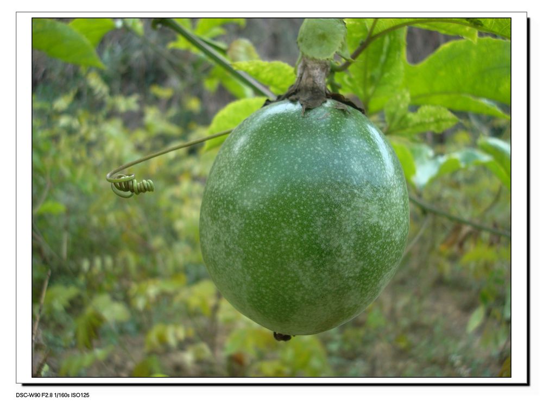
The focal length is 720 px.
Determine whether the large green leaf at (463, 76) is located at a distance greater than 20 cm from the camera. Yes
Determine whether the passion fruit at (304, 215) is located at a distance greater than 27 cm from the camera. No
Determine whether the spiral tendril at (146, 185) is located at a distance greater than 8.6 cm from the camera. Yes
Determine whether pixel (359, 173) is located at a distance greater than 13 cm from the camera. Yes
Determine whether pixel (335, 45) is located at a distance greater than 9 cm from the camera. Yes
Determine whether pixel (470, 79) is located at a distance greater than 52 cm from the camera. No
